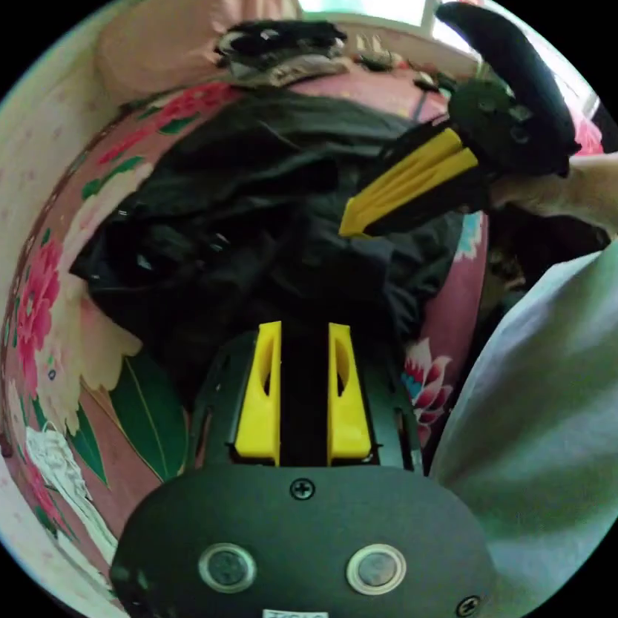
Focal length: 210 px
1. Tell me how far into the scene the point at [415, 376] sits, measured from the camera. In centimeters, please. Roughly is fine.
Roughly 22 centimeters
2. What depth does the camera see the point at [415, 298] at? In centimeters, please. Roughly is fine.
Roughly 23 centimeters
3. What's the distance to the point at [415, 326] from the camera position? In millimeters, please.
Roughly 227 millimeters
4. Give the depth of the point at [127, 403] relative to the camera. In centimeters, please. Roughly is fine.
Roughly 23 centimeters
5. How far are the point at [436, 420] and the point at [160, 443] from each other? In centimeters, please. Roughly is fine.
Roughly 38 centimeters
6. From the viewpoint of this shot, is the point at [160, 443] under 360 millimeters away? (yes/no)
Yes
